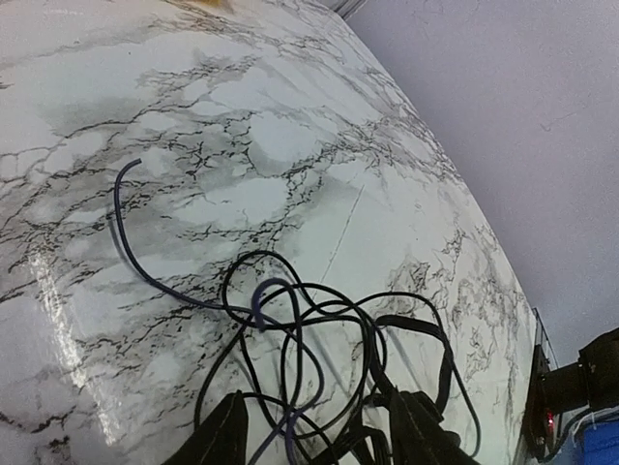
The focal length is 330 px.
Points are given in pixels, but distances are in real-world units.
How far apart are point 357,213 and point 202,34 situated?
0.183 m

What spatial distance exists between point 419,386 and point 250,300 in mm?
121

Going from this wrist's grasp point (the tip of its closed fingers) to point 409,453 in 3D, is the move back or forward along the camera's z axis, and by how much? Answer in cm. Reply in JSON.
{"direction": "back", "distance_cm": 2.1}

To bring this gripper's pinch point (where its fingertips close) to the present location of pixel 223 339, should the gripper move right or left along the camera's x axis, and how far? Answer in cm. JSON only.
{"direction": "left", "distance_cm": 3.7}

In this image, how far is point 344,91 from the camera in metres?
0.329

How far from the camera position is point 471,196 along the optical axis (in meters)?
0.485

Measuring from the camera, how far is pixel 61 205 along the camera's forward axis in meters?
0.097

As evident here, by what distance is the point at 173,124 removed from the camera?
152 millimetres

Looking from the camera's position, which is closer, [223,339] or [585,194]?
[223,339]

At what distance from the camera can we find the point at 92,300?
92 mm

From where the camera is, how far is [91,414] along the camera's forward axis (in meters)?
0.075

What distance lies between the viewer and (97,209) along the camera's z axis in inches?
4.20

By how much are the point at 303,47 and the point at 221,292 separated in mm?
303

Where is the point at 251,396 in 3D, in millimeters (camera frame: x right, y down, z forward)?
(-25, 61, 115)

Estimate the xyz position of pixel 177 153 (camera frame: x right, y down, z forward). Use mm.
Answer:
(-67, -41, 146)

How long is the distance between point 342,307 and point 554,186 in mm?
494

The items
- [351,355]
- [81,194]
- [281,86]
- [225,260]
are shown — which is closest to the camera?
[81,194]

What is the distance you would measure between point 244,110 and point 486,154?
0.470 m

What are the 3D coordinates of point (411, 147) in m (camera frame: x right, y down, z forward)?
(0.119, -0.113, 0.384)

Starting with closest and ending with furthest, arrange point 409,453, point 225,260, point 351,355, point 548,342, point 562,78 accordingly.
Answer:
point 409,453, point 225,260, point 351,355, point 562,78, point 548,342

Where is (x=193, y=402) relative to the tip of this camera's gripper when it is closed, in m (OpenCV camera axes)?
(-0.044, 0.004, 0.007)

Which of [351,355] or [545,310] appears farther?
[545,310]

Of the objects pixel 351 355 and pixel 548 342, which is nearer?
pixel 351 355

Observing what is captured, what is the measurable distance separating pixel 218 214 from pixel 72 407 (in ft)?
0.335

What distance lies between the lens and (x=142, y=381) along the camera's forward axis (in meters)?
0.092

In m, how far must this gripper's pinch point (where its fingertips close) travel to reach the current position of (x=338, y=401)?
0.053

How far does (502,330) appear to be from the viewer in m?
0.322
